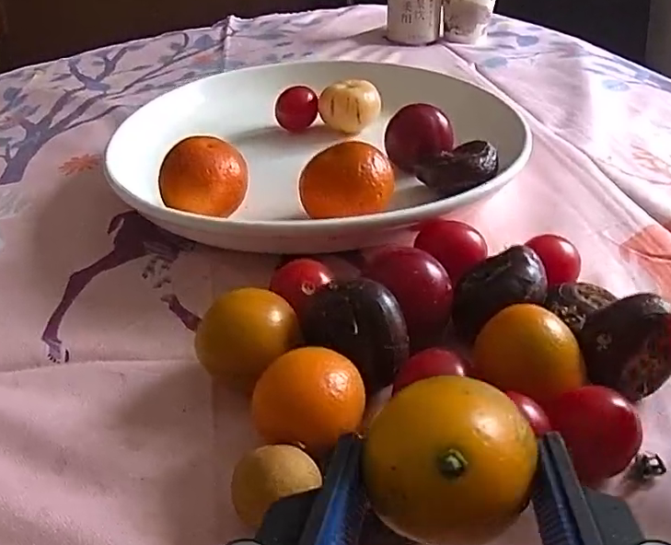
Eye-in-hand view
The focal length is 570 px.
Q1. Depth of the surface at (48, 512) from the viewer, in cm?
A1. It's about 16.2 centimetres away.

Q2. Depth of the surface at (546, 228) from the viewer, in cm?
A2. It's about 29.1 centimetres away.

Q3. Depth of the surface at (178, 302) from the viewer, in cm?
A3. It's about 25.4 centimetres away.

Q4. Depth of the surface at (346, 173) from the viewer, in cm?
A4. It's about 26.1 centimetres away.

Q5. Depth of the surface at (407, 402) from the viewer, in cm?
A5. It's about 10.9 centimetres away.

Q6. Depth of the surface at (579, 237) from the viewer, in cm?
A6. It's about 28.1 centimetres away.

